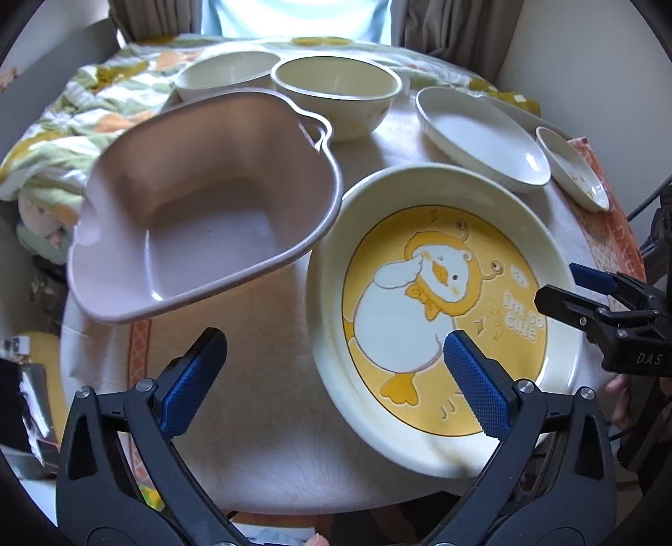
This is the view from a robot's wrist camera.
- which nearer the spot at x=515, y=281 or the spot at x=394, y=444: the spot at x=394, y=444
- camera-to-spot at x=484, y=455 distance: 0.089m
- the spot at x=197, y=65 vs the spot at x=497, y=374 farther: the spot at x=197, y=65
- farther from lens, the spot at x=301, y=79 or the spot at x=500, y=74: the spot at x=500, y=74
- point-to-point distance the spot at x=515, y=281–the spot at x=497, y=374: 0.125m
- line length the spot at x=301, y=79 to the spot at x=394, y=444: 0.282m
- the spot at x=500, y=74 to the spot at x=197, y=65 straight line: 1.507m
